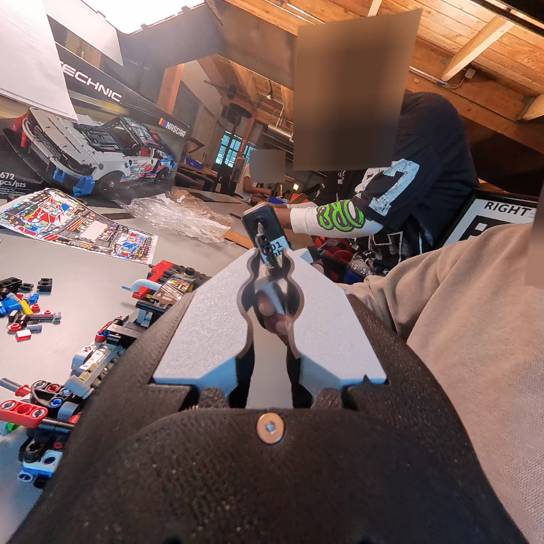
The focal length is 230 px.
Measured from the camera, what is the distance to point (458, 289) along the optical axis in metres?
0.295

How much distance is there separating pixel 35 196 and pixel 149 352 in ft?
1.627

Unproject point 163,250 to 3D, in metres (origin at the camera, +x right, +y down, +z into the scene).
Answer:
(-0.225, -0.045, 0.473)

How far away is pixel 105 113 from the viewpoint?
45.3cm

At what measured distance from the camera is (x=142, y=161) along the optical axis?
1.882ft

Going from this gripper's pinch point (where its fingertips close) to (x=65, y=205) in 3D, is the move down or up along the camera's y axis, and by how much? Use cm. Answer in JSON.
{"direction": "up", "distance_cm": 10.7}

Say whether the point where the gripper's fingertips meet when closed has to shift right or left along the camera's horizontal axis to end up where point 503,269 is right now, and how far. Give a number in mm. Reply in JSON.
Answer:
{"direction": "right", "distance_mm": 268}

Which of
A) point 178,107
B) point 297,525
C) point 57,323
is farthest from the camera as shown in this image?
point 178,107

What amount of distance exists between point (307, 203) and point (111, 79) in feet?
2.155

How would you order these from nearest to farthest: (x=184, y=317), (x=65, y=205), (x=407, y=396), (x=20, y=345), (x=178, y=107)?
(x=407, y=396)
(x=184, y=317)
(x=20, y=345)
(x=65, y=205)
(x=178, y=107)

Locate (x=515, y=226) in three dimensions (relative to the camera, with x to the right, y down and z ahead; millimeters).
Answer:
(316, -59, 296)

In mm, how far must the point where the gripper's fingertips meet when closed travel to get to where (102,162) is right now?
546

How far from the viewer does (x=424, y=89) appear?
10.519 ft

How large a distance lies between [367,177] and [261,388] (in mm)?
634

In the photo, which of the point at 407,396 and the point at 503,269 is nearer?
the point at 407,396

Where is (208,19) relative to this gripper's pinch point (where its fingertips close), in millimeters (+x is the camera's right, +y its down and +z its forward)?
(-122, -470, 285)

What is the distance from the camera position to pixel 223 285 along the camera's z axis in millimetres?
100

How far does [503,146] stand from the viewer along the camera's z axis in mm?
3416

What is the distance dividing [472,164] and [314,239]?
30.09 inches

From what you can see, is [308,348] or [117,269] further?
[117,269]

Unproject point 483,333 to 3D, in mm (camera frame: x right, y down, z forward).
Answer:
(224, 65, 241)

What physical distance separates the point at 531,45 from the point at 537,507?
4.402 metres

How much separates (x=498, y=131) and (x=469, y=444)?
4986mm

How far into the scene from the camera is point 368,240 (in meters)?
0.880

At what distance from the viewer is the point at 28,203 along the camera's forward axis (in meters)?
0.360

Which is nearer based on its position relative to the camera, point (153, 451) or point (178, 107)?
point (153, 451)

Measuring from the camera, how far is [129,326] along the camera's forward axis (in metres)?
0.188
